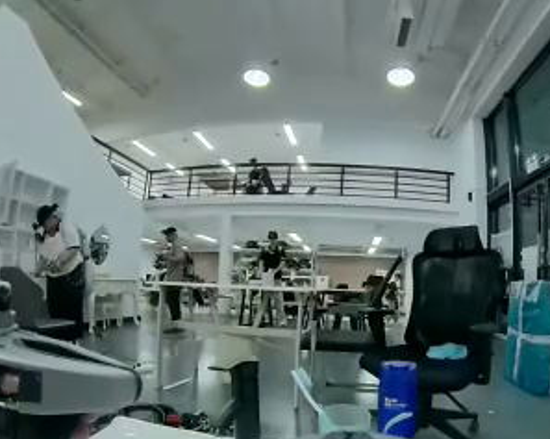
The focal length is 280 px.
closer to camera: the surface at column 525, row 67 or the surface at column 158, row 69?
1. the surface at column 158, row 69
2. the surface at column 525, row 67
2.
closer to camera: the surface at column 537, row 149 or the surface at column 426, row 375?
1. the surface at column 537, row 149
2. the surface at column 426, row 375
2.
closer to camera: the surface at column 391, row 180 or the surface at column 165, row 117?
1. the surface at column 165, row 117
2. the surface at column 391, row 180
2.
Estimate the camera's range to the surface at column 299, row 175.
1. 0.67 m
2. 6.45 m
3. 3.03 m
4. 1.43 m
2.
What distance separates the surface at column 537, row 149 from the surface at column 158, row 69?
1. 7.14 m
2. 72.81 m
3. 33.58 m
4. 15.48 m
1.
